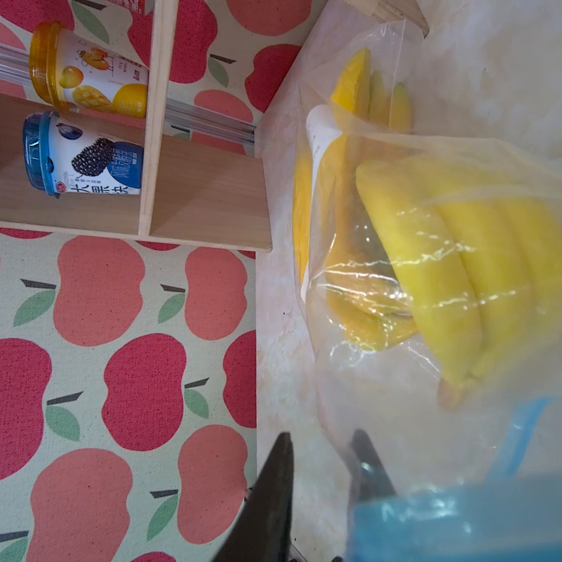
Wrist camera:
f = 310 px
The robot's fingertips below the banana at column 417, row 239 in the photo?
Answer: yes
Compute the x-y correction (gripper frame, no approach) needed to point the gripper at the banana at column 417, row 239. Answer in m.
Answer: 0.044 meters right / 0.037 meters up
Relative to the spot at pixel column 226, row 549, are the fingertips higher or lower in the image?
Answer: higher
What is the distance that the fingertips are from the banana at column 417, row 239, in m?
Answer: 0.091 meters
